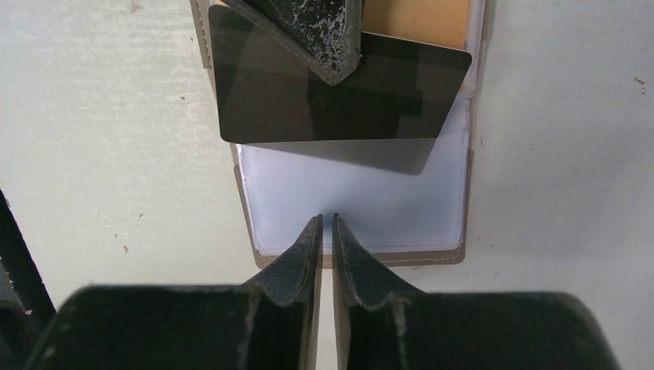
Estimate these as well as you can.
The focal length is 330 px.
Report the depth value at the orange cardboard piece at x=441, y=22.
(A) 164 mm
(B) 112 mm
(B)
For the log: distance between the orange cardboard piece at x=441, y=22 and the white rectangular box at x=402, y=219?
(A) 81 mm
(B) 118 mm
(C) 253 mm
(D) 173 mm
(A)
